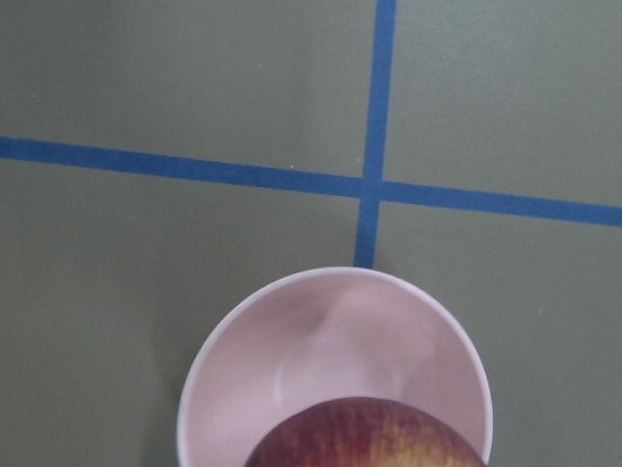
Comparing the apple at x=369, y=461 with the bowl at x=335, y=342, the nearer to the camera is the apple.
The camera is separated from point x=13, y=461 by 24.7 cm.
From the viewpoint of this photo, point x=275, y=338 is 23.9 cm away.
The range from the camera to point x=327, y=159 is 25.9 cm.
